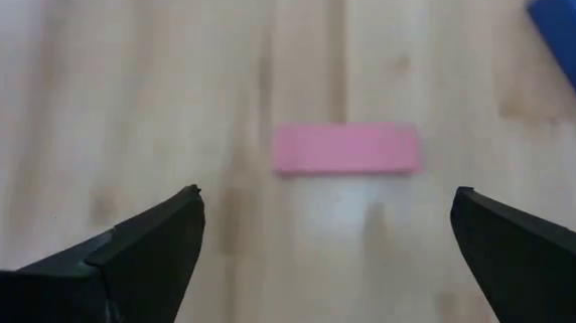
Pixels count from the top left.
After rotating the photo 90 degrees counterclockwise, is the dark blue block @ [574, 27] higher or lower than the pink block @ [369, 147]?
A. lower
B. higher
Answer: B. higher
If the dark blue block @ [574, 27] were moved to the opposite side of the gripper, would it then be to the right of the gripper from the camera's view?
A. no
B. yes
Answer: A. no
